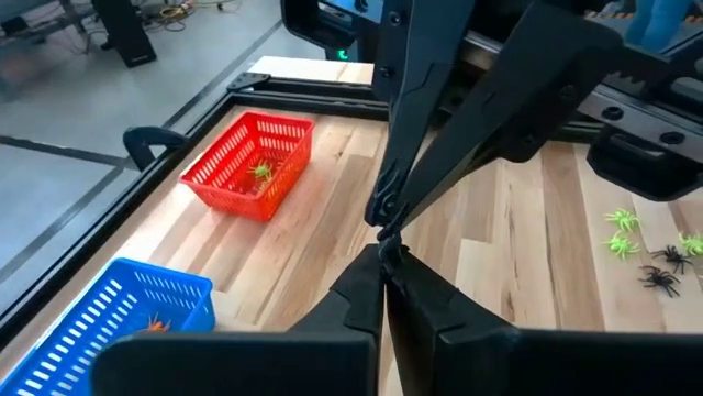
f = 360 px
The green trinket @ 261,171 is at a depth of 49.3 centimeters.
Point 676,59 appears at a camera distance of 11.2 centimeters.
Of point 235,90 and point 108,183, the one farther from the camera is point 108,183.
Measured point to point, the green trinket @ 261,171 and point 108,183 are 178.0 centimeters apart.
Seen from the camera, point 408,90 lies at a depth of 10.4 centimeters.
